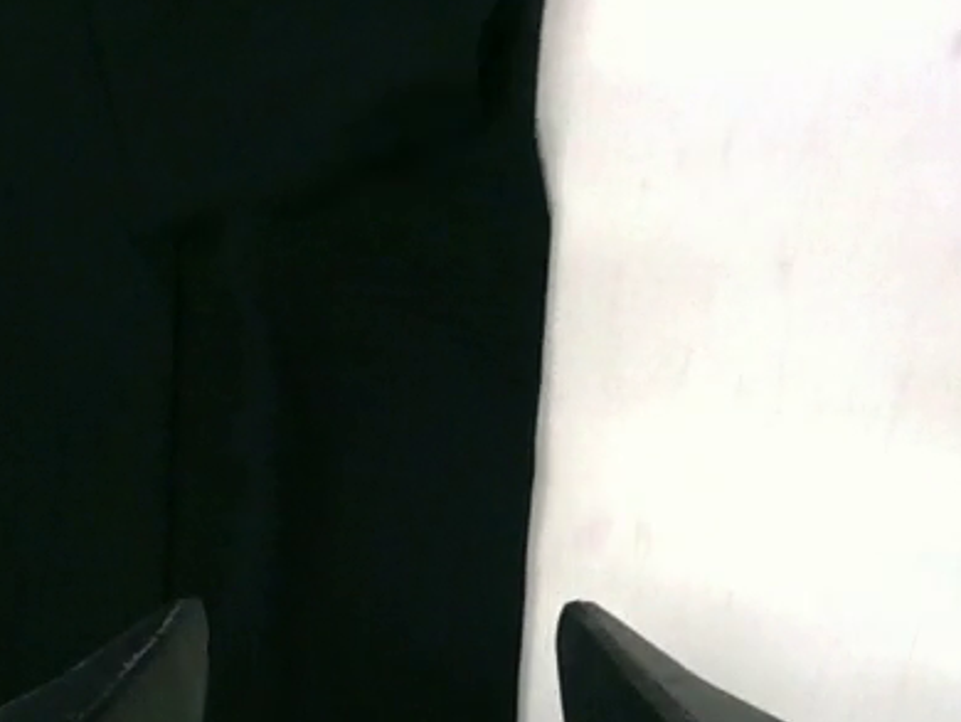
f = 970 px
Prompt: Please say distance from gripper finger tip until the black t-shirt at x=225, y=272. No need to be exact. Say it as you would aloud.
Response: Two hundred eighteen millimetres

